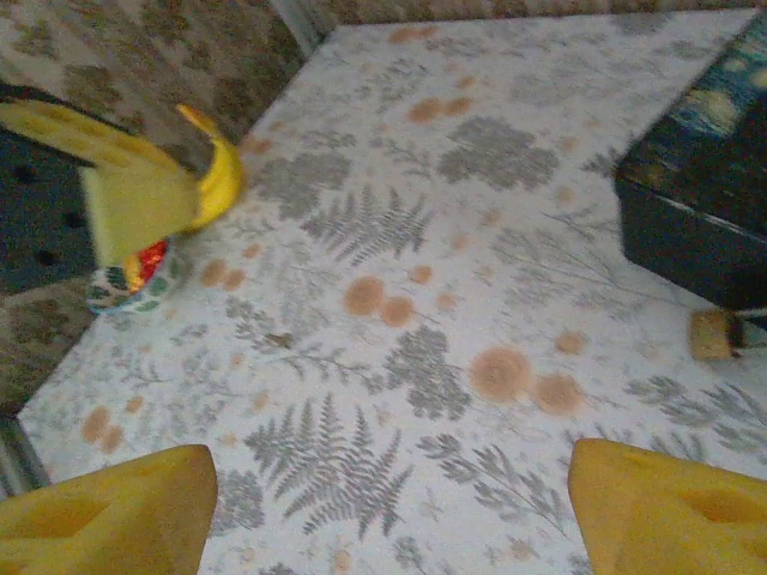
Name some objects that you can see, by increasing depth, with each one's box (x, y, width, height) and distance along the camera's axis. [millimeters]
black box: [615, 12, 152, 298]; 251 mm
small wooden block: [689, 309, 46, 52]; 272 mm

